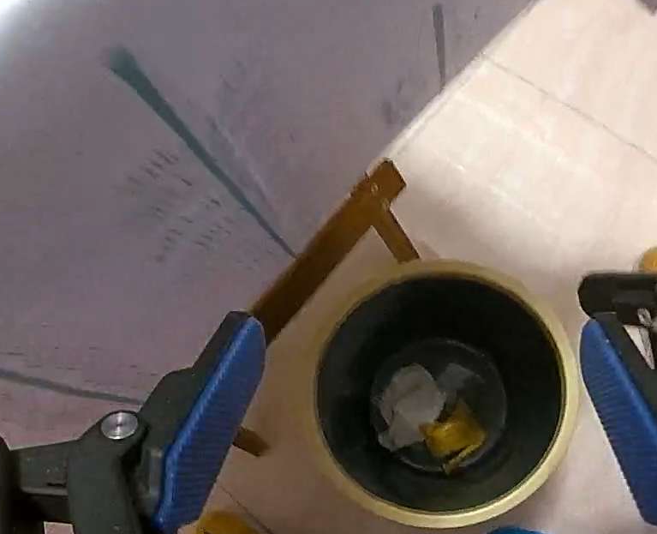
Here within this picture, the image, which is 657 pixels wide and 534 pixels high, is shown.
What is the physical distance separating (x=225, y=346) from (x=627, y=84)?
38.40 inches

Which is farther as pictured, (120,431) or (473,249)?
(473,249)

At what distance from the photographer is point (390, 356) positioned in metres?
0.69

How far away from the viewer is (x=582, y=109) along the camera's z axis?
2.710 feet

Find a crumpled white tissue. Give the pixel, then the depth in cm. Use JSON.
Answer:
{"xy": [409, 395], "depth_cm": 67.7}

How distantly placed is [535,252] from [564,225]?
0.07 metres

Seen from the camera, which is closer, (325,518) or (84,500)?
(84,500)

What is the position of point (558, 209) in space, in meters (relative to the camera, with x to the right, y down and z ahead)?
(0.366, -0.087, 0.786)

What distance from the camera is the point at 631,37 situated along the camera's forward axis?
850 mm

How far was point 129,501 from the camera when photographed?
0.07m

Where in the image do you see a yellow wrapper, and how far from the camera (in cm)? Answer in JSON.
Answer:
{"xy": [452, 438], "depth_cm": 65.2}

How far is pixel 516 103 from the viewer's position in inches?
33.89

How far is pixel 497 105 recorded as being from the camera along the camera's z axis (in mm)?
869

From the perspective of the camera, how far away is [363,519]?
752mm

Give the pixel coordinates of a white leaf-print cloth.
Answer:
(97, 63)

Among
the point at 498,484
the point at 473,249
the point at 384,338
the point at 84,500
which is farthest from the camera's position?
the point at 473,249

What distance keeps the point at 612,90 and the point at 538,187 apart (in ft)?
0.85

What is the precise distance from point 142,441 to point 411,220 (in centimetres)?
78.2

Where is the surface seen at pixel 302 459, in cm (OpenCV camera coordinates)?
(-5.0, 30.7, 80.3)

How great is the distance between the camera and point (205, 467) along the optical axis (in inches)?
3.64

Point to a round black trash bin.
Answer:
(345, 425)
